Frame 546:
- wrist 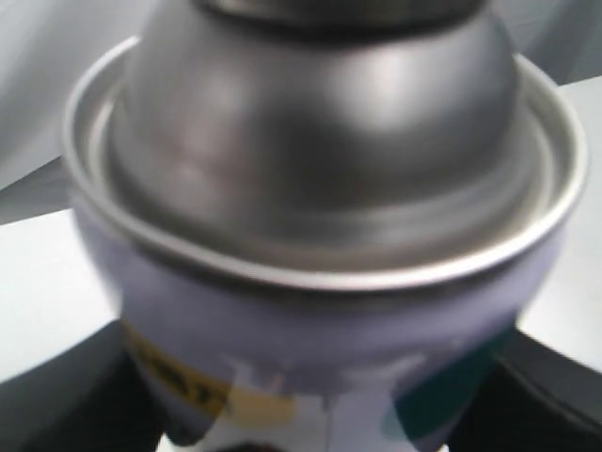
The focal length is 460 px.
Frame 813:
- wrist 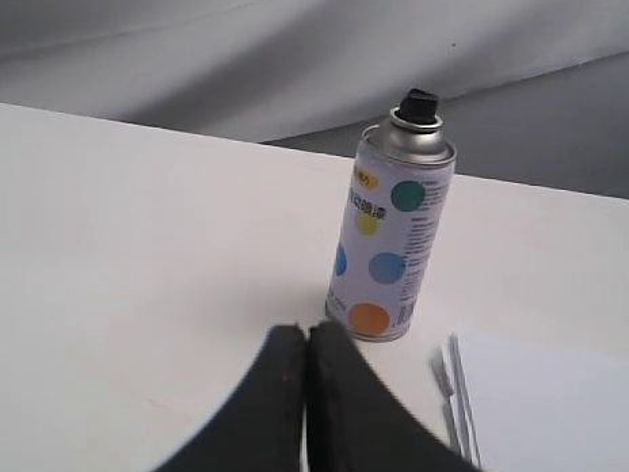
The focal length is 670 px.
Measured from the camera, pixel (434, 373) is forty-two centimetres away.
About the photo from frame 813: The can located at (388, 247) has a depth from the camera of forty centimetres.
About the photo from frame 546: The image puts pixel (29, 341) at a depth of thirty-eight centimetres.
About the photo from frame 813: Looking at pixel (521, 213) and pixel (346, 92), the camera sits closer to pixel (521, 213).
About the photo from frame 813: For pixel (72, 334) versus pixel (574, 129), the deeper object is pixel (574, 129).
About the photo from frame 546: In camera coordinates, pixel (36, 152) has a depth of sixty-five centimetres.
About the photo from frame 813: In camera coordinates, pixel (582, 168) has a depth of one hundred centimetres.
